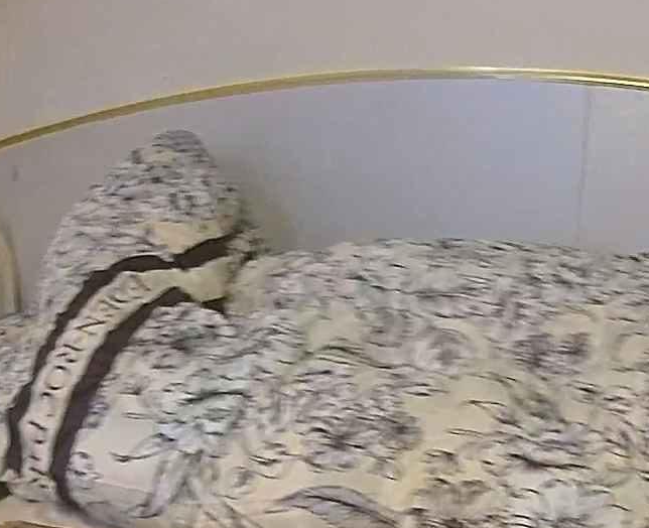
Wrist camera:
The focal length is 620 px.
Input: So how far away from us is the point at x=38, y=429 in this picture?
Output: 69.4 cm
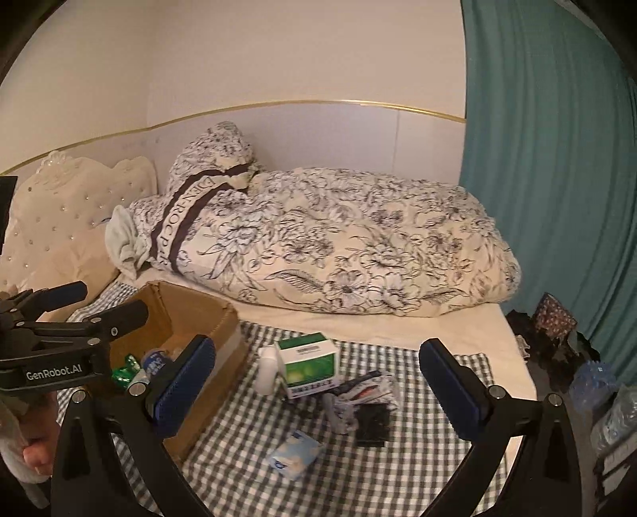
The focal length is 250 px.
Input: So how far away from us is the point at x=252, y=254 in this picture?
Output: 57.8 cm
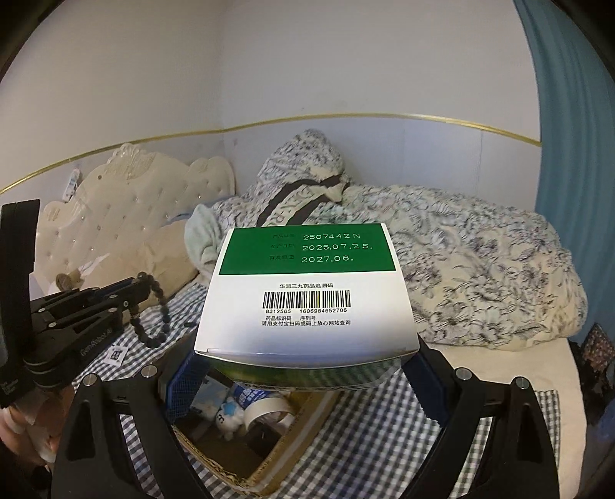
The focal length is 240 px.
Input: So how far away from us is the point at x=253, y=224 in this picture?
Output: 66.4 cm
